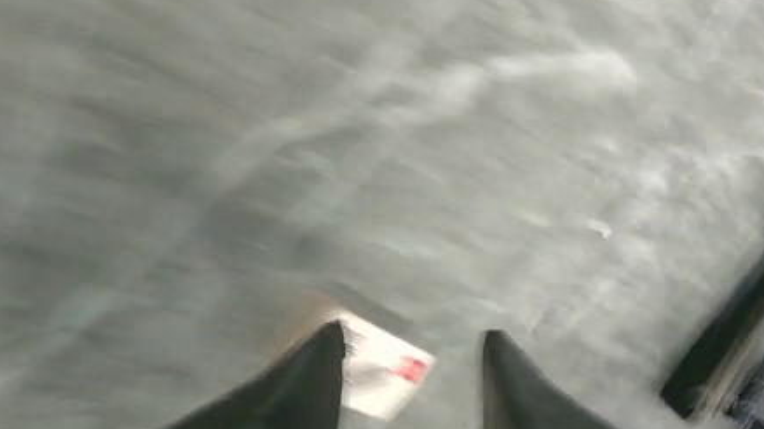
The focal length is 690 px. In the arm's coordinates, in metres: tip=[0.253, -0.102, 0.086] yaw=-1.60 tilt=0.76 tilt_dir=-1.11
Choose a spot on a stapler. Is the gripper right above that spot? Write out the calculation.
Stapler: at (738, 372)
Where the gripper would land: (255, 214)
Offset right in the picture: about 0.290 m
Offset up in the picture: about -0.197 m
Picture right, in the arm's axes = (cos(yaw), sin(yaw)) = (cos(-1.60), sin(-1.60)) = (-0.029, -1.000)
Picture up, in the arm's axes = (-sin(yaw), cos(yaw)) = (1.000, -0.029)
Move = offset right * picture right + offset up * picture up = 0.290 * (-0.029, -1.000) + (-0.197) * (1.000, -0.029) = (-0.205, -0.284) m
Goal = tip + move = (0.253, -0.102) + (-0.205, -0.284) = (0.048, -0.386) m
Length of the move = sqrt((-0.205)^2 + (-0.284)^2) = 0.350 m
Lined up (within 0.02 m)? 0.350 >= 0.02, so no
